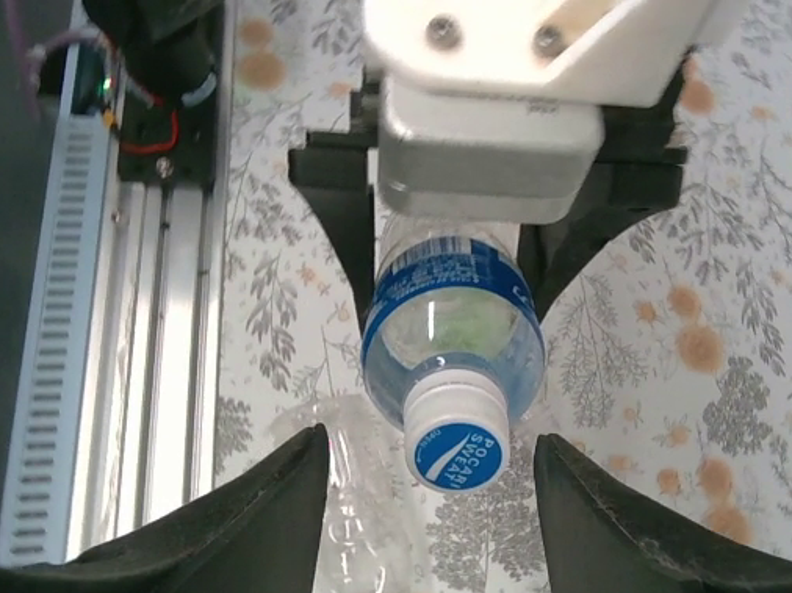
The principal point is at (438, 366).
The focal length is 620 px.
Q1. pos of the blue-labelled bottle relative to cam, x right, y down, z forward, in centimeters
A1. 0.5, -0.4, 19.5

